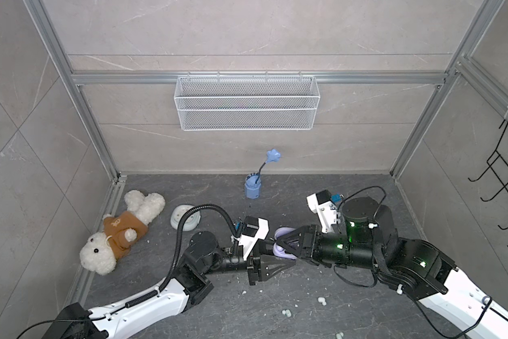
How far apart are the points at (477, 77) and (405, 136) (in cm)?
33.4
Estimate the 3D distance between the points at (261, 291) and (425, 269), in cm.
55.3
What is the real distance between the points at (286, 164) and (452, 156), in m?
0.57
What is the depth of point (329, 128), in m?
1.10
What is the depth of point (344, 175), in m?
1.24
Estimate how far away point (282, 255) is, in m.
0.62
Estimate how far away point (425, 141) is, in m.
1.10
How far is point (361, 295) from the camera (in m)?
0.91
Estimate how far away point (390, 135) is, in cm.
113.6
